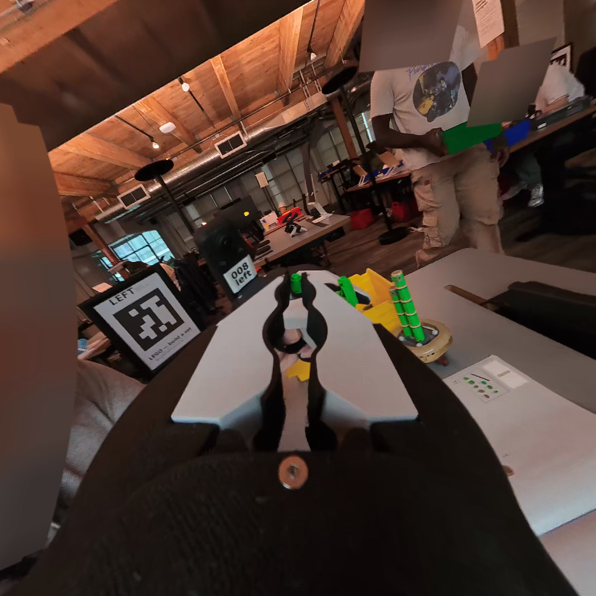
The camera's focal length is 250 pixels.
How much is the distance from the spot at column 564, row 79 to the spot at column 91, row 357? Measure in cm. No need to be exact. 428 cm
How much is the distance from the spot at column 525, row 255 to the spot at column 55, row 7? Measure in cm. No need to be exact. 404 cm
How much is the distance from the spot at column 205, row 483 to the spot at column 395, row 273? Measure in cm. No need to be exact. 40 cm
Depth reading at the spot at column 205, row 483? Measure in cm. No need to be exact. 5 cm
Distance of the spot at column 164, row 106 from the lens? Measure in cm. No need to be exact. 457 cm
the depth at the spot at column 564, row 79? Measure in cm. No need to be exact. 183 cm
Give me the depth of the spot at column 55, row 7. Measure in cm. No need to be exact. 195 cm
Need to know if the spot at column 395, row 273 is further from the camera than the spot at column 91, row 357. No
